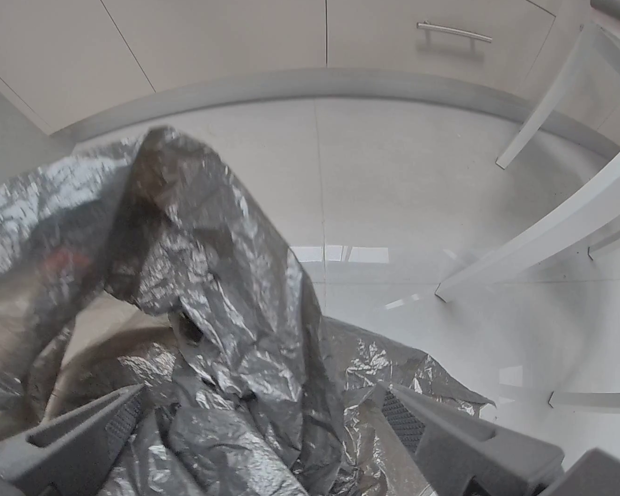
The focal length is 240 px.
In the real scene, the point at (x=347, y=86) and the point at (x=412, y=134) are separated by nineteen centimetres, point to point.
Seen from the camera, the point at (x=460, y=137) lies at a depth of fifty-three centimetres.
The point at (x=252, y=184) has a depth from the camera of forty-six centimetres.
The distance between the lens and the point at (x=347, y=86) is fifty-four centimetres.
The estimated depth of the point at (x=316, y=146) from the camera is fifty centimetres.
The depth of the point at (x=302, y=241) is forty-one centimetres.
The direct distance between the point at (x=252, y=184) and the point at (x=302, y=241) works out to sixteen centimetres.
The 3D distance between the point at (x=460, y=137) and the point at (x=316, y=146) comes to thirty-six centimetres.
